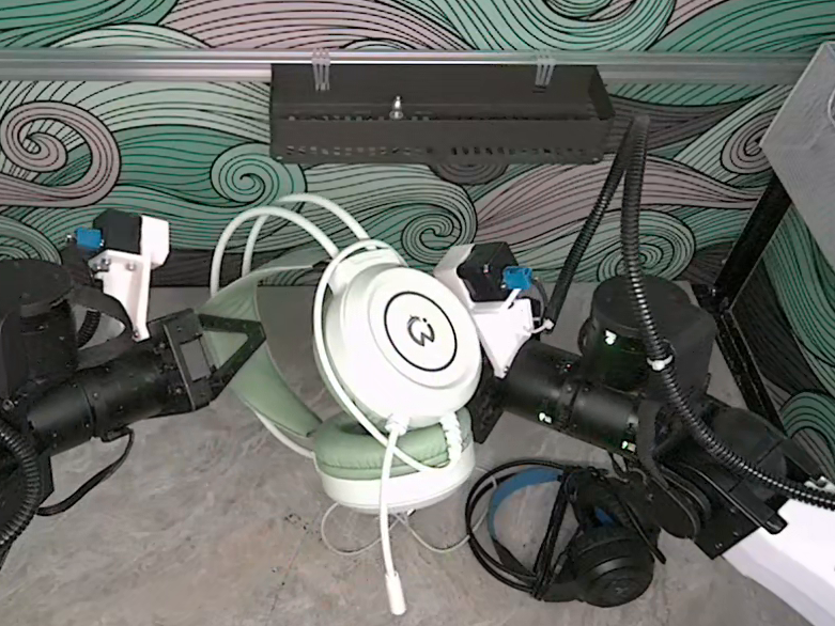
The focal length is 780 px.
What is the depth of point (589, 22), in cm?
96.0
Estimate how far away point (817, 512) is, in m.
0.442
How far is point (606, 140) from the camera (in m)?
0.922
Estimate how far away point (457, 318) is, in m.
0.469
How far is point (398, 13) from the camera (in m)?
0.954
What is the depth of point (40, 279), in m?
0.446
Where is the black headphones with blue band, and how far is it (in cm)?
(583, 561), 86.7 cm
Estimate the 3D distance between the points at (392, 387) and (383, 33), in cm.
68.2
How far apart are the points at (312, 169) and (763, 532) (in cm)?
82.1
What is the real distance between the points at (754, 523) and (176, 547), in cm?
68.3
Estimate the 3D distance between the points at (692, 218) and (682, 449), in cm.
84.3
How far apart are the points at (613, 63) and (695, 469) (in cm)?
69.6
